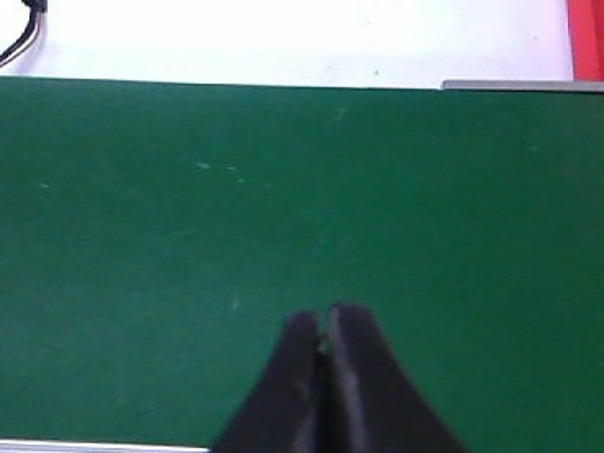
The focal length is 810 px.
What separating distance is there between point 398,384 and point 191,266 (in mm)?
220

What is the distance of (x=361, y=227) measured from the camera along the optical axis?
30.8 centimetres

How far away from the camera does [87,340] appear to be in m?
0.295

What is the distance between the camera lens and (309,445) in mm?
81

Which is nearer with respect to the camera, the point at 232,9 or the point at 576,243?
the point at 576,243

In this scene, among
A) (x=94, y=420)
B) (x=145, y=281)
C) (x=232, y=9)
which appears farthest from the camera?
(x=232, y=9)

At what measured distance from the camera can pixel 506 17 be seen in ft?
1.421

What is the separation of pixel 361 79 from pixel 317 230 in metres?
0.139

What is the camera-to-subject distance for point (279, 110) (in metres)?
0.331

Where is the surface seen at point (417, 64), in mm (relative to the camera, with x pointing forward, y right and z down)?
(423, 62, -86)

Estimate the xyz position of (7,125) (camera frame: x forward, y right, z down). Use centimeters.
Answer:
(33.4, -12.1, -4.2)

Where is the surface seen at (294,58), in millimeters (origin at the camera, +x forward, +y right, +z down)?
(428, -4, -90)

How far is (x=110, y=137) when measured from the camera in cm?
33.0

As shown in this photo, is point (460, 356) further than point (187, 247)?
No

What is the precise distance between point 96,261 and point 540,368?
16.5 centimetres

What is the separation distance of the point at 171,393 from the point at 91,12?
0.251m

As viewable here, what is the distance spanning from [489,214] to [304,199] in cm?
7.1

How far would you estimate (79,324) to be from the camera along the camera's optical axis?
0.976 ft

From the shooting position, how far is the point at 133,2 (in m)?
0.450

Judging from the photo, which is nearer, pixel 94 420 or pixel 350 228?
pixel 94 420

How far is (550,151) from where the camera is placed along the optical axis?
1.045ft

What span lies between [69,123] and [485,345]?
18.6 cm

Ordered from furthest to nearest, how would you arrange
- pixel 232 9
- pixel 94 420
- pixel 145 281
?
1. pixel 232 9
2. pixel 145 281
3. pixel 94 420
